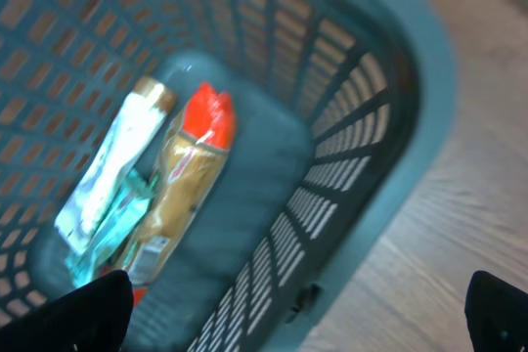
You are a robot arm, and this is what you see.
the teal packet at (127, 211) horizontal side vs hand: left
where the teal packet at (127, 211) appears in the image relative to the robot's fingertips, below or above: above
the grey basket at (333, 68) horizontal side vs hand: right
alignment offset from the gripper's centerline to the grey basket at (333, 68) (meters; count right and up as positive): (0.030, 0.039)
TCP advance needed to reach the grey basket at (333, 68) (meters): 0.185
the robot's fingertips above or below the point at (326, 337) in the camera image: above
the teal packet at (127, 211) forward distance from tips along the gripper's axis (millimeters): 225
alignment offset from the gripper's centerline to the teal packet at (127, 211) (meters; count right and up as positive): (-0.184, -0.116)
